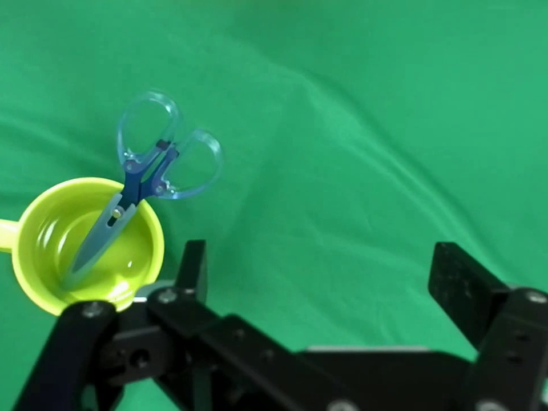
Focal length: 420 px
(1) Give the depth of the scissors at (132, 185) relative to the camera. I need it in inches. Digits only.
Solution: 9.5
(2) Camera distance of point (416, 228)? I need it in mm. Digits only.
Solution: 416
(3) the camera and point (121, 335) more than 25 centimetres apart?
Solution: no
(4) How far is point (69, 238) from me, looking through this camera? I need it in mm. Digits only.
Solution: 290
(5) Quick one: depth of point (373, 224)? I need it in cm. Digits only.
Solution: 40.4
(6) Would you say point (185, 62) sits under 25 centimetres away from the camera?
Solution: no
